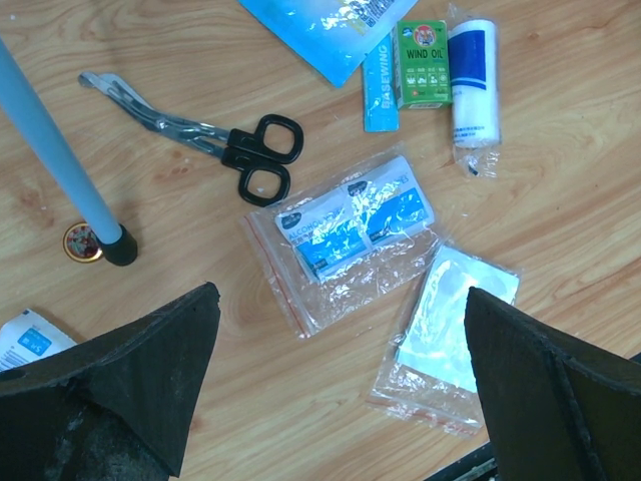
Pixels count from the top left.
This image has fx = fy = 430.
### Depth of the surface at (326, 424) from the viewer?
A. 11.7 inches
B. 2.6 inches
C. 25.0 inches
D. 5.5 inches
A.

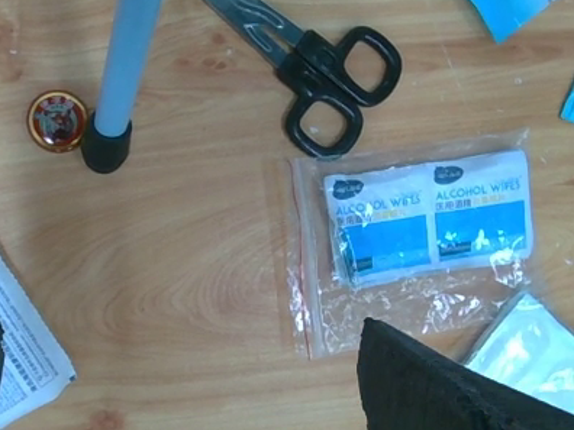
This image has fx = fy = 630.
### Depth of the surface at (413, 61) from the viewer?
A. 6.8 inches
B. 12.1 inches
B.

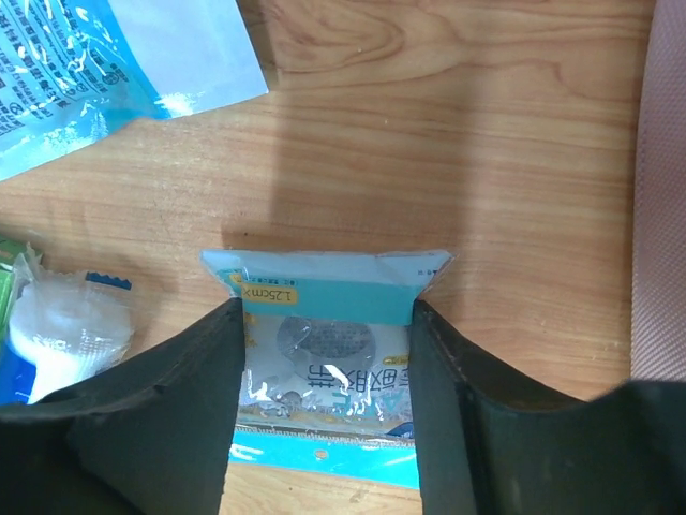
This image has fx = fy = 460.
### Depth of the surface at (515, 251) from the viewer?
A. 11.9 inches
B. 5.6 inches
B.

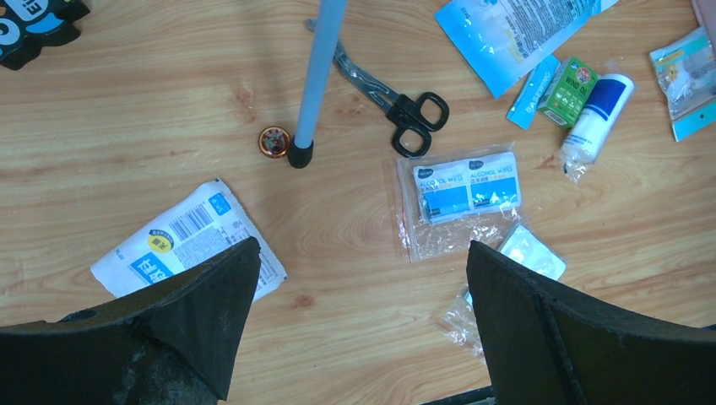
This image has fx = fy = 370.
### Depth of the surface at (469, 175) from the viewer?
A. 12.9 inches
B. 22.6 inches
A.

